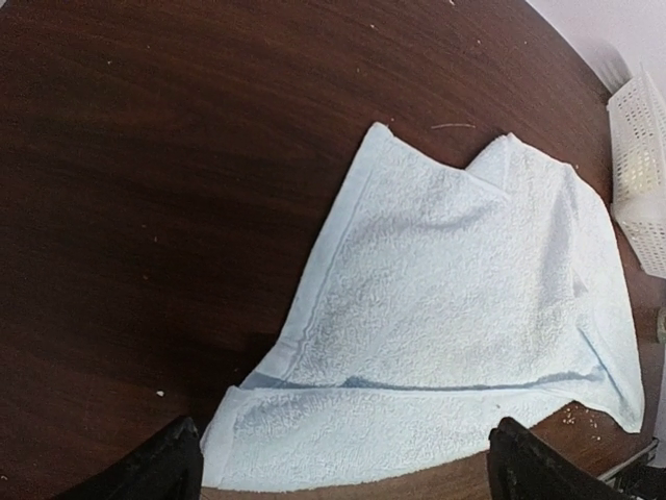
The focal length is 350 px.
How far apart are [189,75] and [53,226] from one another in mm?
116

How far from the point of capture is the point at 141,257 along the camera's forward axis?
15.8cm

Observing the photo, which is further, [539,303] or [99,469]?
[539,303]

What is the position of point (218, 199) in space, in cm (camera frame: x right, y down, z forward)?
(-6.7, -3.3, 17.9)

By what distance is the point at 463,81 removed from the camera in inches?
11.06

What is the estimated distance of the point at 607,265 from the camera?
1.175ft

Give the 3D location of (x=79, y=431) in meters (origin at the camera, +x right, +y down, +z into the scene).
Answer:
(-0.136, 0.089, 0.131)

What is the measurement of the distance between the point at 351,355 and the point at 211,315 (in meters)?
0.082

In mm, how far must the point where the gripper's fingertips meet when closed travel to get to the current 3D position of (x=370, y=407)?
109

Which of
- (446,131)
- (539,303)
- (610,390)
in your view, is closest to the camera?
(446,131)

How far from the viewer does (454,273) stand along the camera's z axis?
0.239 meters

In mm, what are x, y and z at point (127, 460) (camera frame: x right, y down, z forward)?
(-51, 48, 63)

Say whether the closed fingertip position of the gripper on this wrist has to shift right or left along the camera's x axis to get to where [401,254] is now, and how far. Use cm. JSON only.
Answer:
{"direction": "right", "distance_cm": 3.6}

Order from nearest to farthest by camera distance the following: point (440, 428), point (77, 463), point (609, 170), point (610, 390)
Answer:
1. point (77, 463)
2. point (440, 428)
3. point (610, 390)
4. point (609, 170)

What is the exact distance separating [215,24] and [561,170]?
0.364 meters

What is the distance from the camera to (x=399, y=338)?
21.4 cm

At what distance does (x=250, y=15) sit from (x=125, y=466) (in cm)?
25.7

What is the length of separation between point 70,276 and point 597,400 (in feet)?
1.695

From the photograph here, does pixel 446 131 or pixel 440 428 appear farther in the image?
pixel 446 131

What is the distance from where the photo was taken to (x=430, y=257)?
22.9 centimetres

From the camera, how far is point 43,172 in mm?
136

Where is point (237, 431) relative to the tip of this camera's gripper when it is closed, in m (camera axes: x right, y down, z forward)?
(-0.053, 0.033, 0.063)

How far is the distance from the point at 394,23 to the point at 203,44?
6.56 inches

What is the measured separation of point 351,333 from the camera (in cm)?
20.0

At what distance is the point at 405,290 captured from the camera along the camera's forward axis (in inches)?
8.62

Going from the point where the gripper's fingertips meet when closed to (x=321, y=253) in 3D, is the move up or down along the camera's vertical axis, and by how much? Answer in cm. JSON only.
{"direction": "up", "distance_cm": 5.7}

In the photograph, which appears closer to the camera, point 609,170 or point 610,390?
point 610,390
